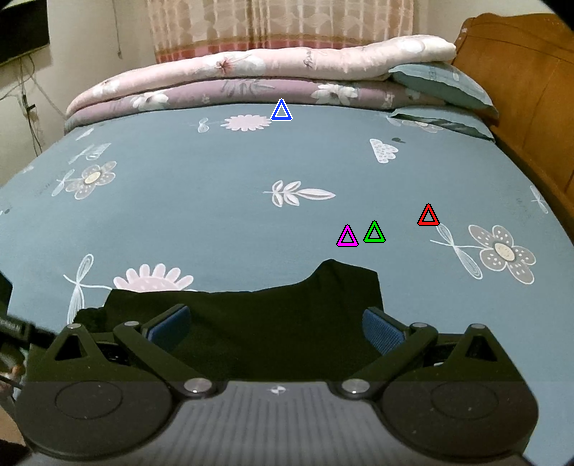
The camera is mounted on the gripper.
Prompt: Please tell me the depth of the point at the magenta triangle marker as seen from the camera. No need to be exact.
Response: Roughly 39 cm

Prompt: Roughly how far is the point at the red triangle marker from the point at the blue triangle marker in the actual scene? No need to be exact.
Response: Roughly 63 cm

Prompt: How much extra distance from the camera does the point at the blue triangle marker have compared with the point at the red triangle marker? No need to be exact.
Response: Roughly 40 cm

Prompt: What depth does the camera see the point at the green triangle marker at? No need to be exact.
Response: Roughly 39 cm

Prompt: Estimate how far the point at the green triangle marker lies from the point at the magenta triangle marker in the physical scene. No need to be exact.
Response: Roughly 5 cm

